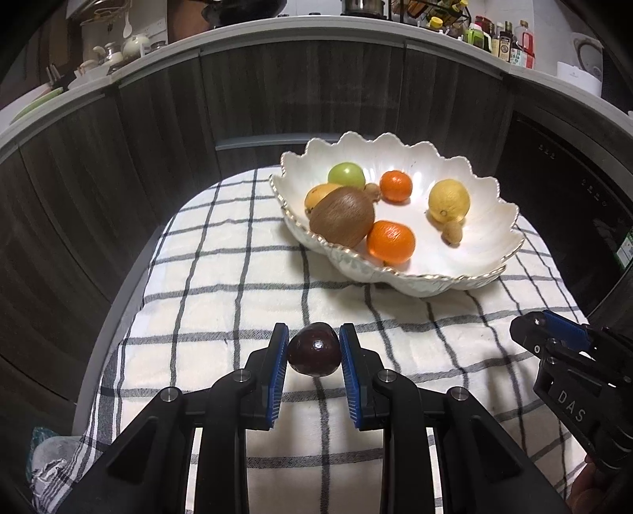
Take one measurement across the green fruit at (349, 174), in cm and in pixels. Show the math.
True span: about 4.5 cm
Edge pixels: (329, 171), (365, 177)
Apparent span = sqrt((365 - 329)^2 + (177 - 171)^2) = 36 px
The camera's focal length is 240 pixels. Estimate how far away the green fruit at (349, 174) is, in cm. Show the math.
Depth = focal length * true span / apparent span = 240 * 4.5 / 36 = 30.0 cm
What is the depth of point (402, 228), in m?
0.21
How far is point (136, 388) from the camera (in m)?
0.15
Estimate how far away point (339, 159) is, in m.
0.33
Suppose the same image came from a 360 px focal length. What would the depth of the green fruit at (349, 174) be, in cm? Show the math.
Depth = focal length * true span / apparent span = 360 * 4.5 / 36 = 45.0 cm
